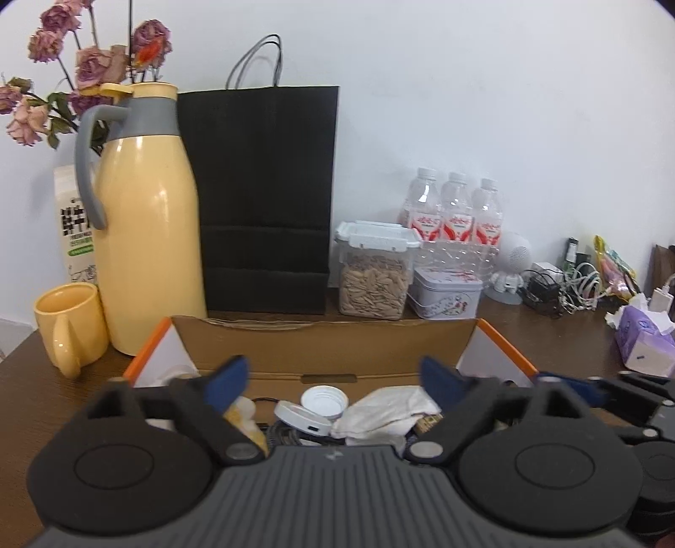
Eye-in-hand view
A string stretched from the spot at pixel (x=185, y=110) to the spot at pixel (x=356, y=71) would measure 289 millimetres.
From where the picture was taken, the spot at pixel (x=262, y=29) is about 408 millimetres away.
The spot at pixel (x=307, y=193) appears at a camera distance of 411 millimetres.
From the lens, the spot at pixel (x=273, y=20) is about 403 millimetres away.
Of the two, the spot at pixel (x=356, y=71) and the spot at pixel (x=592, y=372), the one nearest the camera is the spot at pixel (x=592, y=372).
